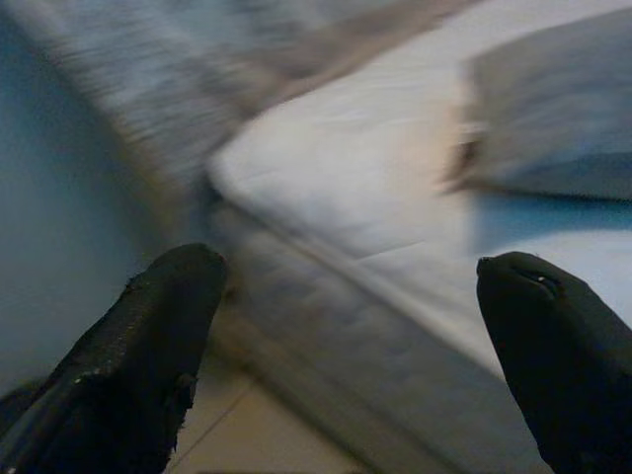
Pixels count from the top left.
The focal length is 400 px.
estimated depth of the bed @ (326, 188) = 486 millimeters
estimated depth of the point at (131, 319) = 66 millimeters
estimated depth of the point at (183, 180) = 547 millimeters
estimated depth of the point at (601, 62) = 310 millimeters
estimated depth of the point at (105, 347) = 61 millimeters
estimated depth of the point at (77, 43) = 426 millimeters
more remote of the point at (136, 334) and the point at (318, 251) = The point at (318, 251)
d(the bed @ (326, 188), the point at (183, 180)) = 202 millimeters
